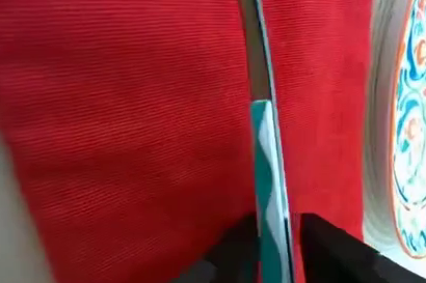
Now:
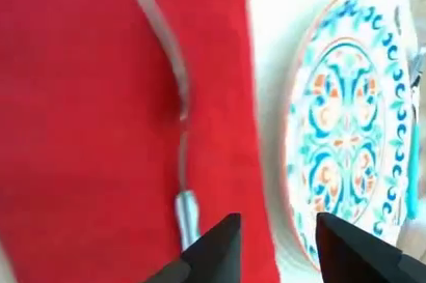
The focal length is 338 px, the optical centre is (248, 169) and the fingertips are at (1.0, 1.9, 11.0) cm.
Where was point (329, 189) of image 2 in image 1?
[413, 147]
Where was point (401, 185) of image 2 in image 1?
out of view
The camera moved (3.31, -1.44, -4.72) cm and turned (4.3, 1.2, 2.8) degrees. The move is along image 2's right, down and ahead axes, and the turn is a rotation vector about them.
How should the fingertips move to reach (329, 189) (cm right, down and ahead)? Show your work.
In image 1: (413, 147)
Lens distortion: small
With the camera's turn undone = (413, 147) rotated by (-4.3, -1.2, -2.8) degrees = (403, 165)
Parallax in x = 403 − 329 = 74 px
Pixels from centre = 403 − 248 = 155 px
Depth = (focal length × move right − pixels from centre × move ahead) / parallax = (338 × 3.31 − 155 × (-4.72)) / 74 = (1118.78 − (-731.6)) / 74 = 1850.38 / 74 = 25.0 cm
Right of the camera = (x − centre x) × depth / focal length = (329 − 248) × 25.0 / 338 = 6.0 cm
Down from the camera = (y − centre y) × depth / focal length = (189 − 169) × 25.0 / 338 = 1.5 cm
From the fingertips = (right, down, depth) − fingertips = (6.0, 1.5, 25.0) − (1.0, 1.9, 11.0) = (5.0, -0.4, 14.0) cm
Between the fingers? no
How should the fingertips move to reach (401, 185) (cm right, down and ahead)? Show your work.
In image 1: out of view, so can't triangulate
Depth ≈ 33.2 cm
Right of the camera = (x − centre x) × depth / focal length = (401 − 248) × 33.2 / 338 = 15.0 cm
Down from the camera = (y − centre y) × depth / focal length = (185 − 169) × 33.2 / 338 = 1.6 cm
From the fingertips = (right, down, depth) − fingertips = (15.0, 1.6, 33.2) − (1.0, 1.9, 11.0) = (14.0, -0.3, 22.2) cm
Between the fingers? no
